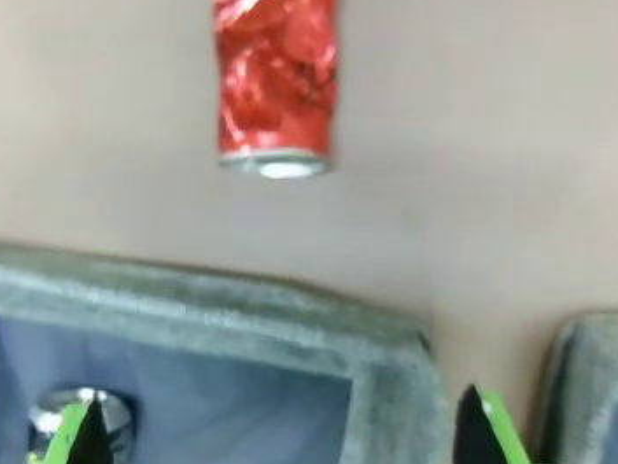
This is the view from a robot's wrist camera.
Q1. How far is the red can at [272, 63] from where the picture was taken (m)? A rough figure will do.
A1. 0.28 meters

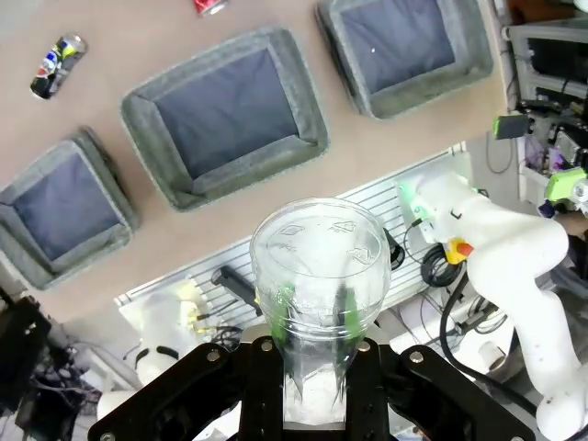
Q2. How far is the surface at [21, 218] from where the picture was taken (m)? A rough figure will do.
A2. 0.52 meters

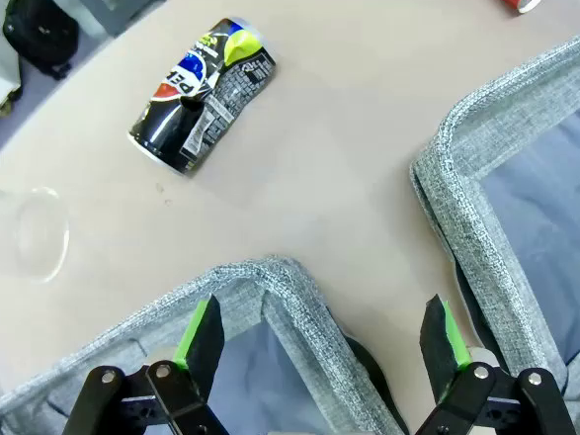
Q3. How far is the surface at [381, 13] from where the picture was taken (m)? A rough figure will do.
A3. 0.25 meters

